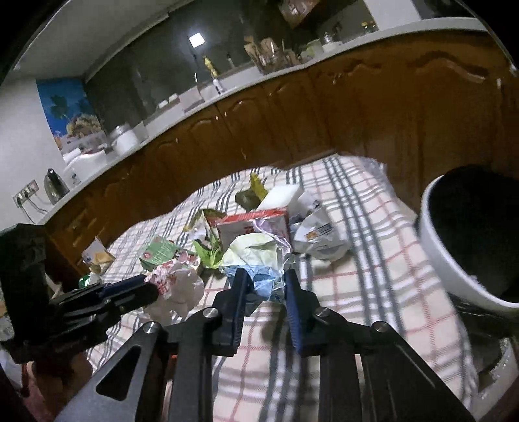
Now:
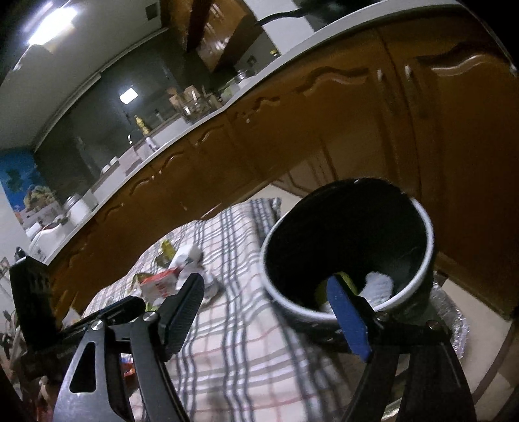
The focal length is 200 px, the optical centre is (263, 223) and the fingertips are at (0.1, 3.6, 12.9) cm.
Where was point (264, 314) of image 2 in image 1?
[438, 297]
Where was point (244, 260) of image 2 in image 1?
[384, 220]
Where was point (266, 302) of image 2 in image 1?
[439, 281]
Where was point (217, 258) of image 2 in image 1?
[333, 210]
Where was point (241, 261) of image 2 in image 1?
[379, 221]
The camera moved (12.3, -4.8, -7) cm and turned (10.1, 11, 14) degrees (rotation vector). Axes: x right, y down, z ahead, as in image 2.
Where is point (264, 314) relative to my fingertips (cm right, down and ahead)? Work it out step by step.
In image 1: (438, 297)
Lens distortion: too large to triangulate
Estimated depth ≈ 18.8 cm
Right of the camera ≈ 0.1 cm
Down from the camera ≈ 9.2 cm
Offset = (right, down, depth) − fingertips = (0.1, 9.2, 18.8) − (0.1, 3.6, 12.9) = (0.0, 5.6, 5.9) cm
Would the fingertips close on that exact spot? no
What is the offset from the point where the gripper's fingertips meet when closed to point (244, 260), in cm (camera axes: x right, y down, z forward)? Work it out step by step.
In image 1: (384, 220)
Lens distortion: too large to triangulate
Estimated depth ≈ 28.6 cm
Right of the camera = (x − centre x) × depth ÷ focal length = (244 − 263) × 28.6 ÷ 200 = -2.7 cm
Down from the camera = (y − centre y) × depth ÷ focal length = (260 − 223) × 28.6 ÷ 200 = 5.3 cm
Offset = (right, down, depth) − fingertips = (-2.7, 5.3, 28.6) − (0.1, 3.6, 12.9) = (-2.8, 1.7, 15.7) cm
Would the fingertips close on that exact spot? no
